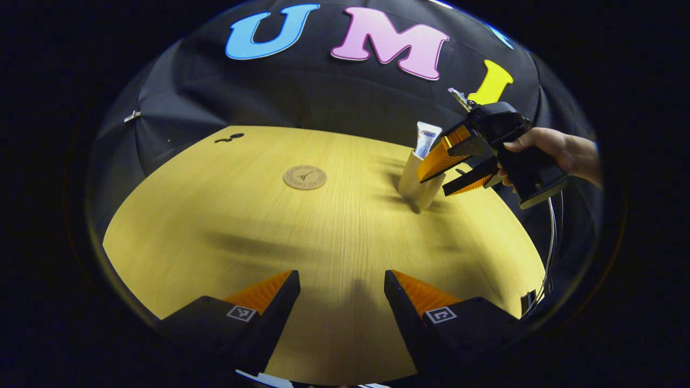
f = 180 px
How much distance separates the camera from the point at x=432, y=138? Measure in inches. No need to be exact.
Approximately 11 in.

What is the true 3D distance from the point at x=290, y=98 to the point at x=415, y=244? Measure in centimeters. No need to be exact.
They're about 61 cm apart.

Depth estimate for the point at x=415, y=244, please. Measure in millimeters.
I'd estimate 238 mm.

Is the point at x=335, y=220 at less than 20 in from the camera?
Yes.

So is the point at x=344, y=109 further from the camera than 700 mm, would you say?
No.

